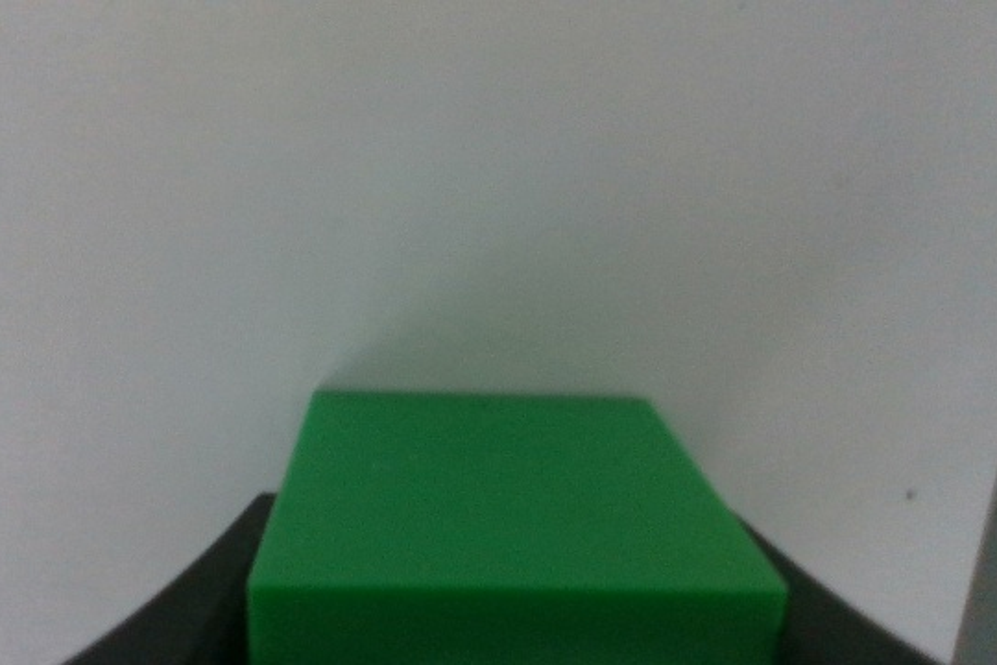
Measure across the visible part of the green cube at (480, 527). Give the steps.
Real size ≈ 5.4 cm
Edge pixels: (266, 527), (743, 527)
Size in the image = 743 - 266 = 477 px
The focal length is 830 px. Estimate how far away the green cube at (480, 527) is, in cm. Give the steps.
Distance from the camera = focal length × real size / size in the image = 830 × 5.4 / 477 = 9.4 cm
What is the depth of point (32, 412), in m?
0.118
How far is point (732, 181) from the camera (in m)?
0.115
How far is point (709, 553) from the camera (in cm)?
8.9
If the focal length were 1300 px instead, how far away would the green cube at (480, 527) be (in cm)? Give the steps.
Distance from the camera = focal length × real size / size in the image = 1300 × 5.4 / 477 = 14.7 cm
